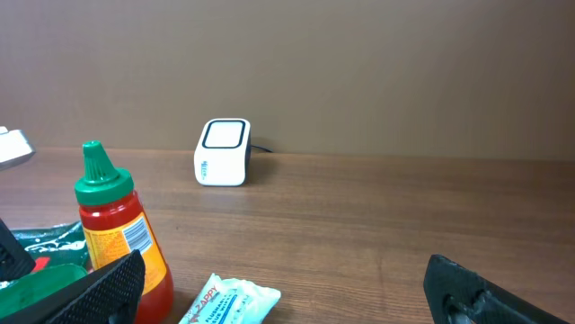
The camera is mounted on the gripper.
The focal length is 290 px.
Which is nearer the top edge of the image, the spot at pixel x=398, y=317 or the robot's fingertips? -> the robot's fingertips
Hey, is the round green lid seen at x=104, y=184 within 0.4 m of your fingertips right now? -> yes
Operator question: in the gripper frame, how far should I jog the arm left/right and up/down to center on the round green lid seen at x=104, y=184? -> 0.137 m to the left, 0.036 m down
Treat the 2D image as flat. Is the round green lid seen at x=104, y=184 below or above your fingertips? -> above
